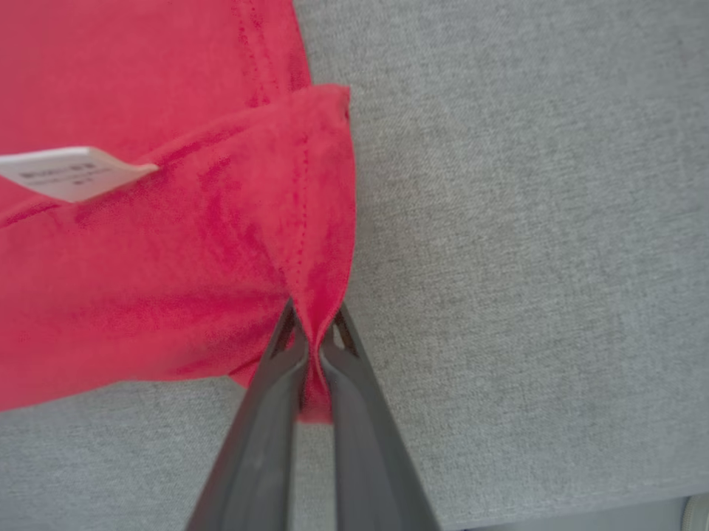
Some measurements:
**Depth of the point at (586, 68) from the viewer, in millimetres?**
The point at (586, 68) is at a depth of 121 mm.

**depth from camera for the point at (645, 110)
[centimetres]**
From where the picture was taken, the point at (645, 110) is about 12.0 cm away.

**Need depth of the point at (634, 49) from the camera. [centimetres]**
Seen from the camera, the point at (634, 49) lies at a depth of 12.1 cm.

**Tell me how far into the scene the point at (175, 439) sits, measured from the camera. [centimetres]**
The point at (175, 439) sits 12.2 cm from the camera.

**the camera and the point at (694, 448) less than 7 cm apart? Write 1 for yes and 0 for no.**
0

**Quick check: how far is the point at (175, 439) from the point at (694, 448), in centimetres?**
The segment joining the point at (175, 439) and the point at (694, 448) has a length of 18.3 cm.

